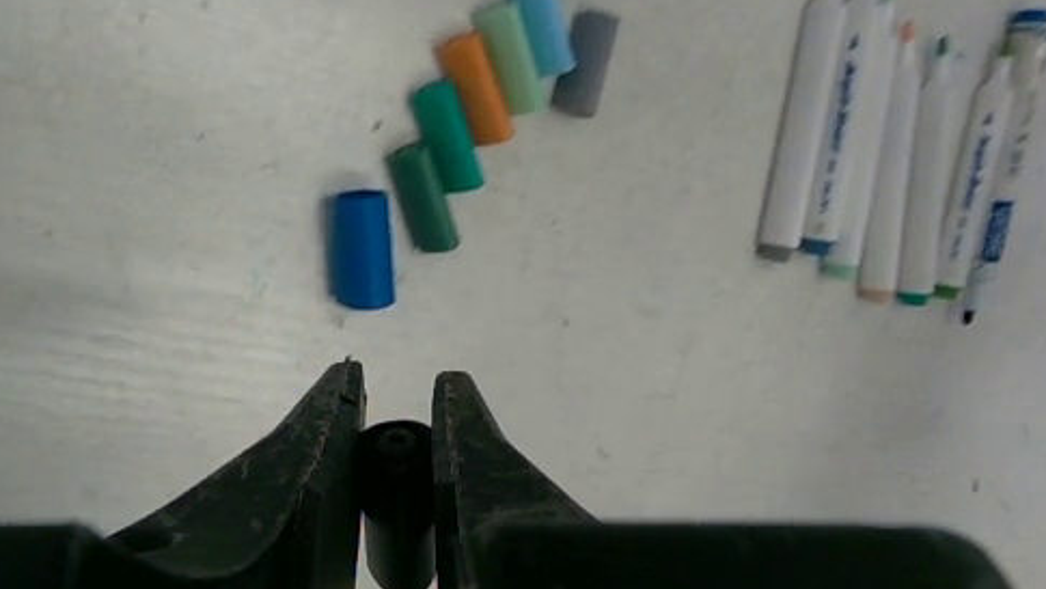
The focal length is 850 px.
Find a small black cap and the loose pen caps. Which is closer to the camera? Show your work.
Small black cap: at (395, 505), depth ~ 13.4 cm
Loose pen caps: at (473, 91), depth ~ 23.4 cm
Depths: 13.4 < 23.4
Answer: small black cap
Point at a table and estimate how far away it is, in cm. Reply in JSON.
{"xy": [18, 26], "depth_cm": 18.5}
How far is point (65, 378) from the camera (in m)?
0.21
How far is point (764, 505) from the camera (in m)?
0.36
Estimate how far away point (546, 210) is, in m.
0.27
